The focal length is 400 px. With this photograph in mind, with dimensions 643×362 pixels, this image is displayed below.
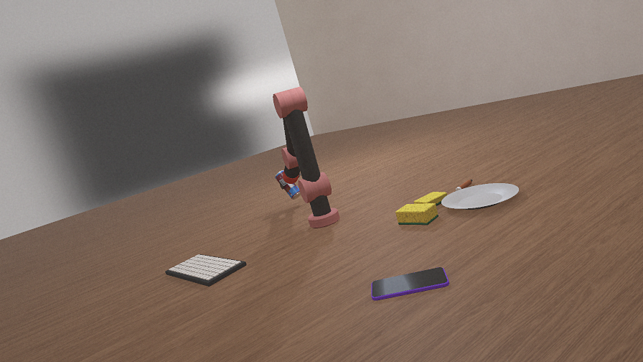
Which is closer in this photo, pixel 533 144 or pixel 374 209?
pixel 374 209

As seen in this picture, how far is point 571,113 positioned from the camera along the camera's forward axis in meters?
2.023

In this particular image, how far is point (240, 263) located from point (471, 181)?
792mm

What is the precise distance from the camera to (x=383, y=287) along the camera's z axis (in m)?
0.793

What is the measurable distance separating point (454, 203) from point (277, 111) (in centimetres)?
62.7

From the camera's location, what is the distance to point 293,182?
5.481 ft

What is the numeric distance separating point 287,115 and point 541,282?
86.7 centimetres

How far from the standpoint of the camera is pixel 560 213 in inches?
35.87

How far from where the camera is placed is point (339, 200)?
1.641 m

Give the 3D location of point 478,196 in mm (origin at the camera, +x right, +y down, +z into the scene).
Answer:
(462, 45, 1177)

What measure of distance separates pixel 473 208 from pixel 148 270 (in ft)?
3.670

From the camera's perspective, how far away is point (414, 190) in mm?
1453

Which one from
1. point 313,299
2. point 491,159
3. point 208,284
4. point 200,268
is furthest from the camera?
point 491,159

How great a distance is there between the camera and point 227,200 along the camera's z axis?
2447mm

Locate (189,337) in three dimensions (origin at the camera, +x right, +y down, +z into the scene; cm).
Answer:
(-28.0, 33.0, 84.4)

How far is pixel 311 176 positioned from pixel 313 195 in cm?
6.2

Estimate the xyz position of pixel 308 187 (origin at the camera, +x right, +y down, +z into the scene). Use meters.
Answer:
(-0.044, 0.020, 1.314)

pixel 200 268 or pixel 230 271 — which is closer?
pixel 230 271

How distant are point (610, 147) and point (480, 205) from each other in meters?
0.551

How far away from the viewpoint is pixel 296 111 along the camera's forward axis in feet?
4.197

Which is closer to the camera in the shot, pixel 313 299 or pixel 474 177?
pixel 313 299

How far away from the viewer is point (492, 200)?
3.650ft

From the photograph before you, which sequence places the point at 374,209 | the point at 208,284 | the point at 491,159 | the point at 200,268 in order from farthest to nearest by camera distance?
1. the point at 491,159
2. the point at 374,209
3. the point at 200,268
4. the point at 208,284
